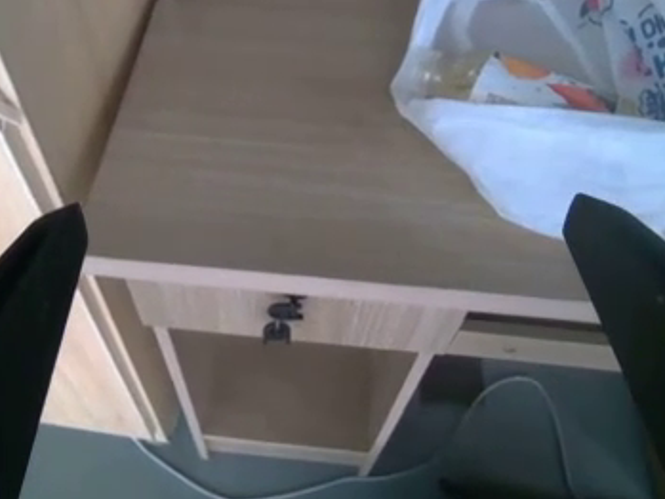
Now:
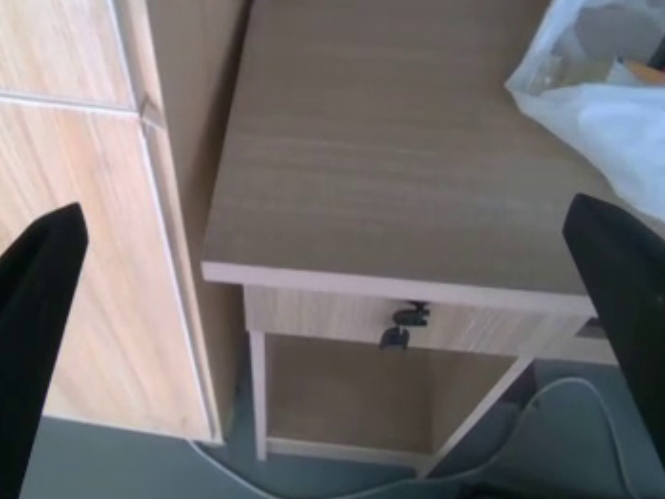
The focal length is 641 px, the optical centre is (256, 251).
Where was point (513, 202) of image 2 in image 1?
[389, 196]
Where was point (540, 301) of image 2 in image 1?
[405, 293]
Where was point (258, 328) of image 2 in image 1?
[157, 323]
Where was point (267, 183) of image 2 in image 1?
[147, 178]
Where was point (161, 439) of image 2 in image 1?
[105, 437]
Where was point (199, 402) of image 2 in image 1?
[127, 399]
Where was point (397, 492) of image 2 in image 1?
[338, 490]
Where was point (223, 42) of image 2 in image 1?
[115, 40]
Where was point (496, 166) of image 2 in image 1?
[377, 161]
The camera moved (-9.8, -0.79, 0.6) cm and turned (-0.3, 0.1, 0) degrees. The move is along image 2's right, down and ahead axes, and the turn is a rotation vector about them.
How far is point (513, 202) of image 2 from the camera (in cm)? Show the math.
Same point in image 1: (389, 196)
Lens distortion: small
Without the rotation = (389, 196) rotated by (0.3, -0.1, 0) degrees = (388, 193)
Parallax in x = 388 − 513 = -125 px
Pixels from centre = 388 − 256 = 132 px
Depth = (focal length × move right − pixels from centre × move ahead) ÷ parallax = (641 × (-9.8) − 132 × 0.6) ÷ (-125) = (-6281.8 − 79.2) ÷ (-125) = -6361 ÷ (-125) = 50.9 cm
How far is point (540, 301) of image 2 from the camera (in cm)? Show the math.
Same point in image 1: (405, 293)
Lens distortion: small
Without the rotation = (405, 293) rotated by (0.3, -0.1, 0) degrees = (404, 290)
Parallax in x = 404 − 540 = -136 px
Pixels from centre = 404 − 256 = 148 px
Depth = (focal length × move right − pixels from centre × move ahead) ÷ parallax = (641 × (-9.8) − 148 × 0.6) ÷ (-136) = (-6281.8 − 88.8) ÷ (-136) = -6370.6 ÷ (-136) = 46.8 cm
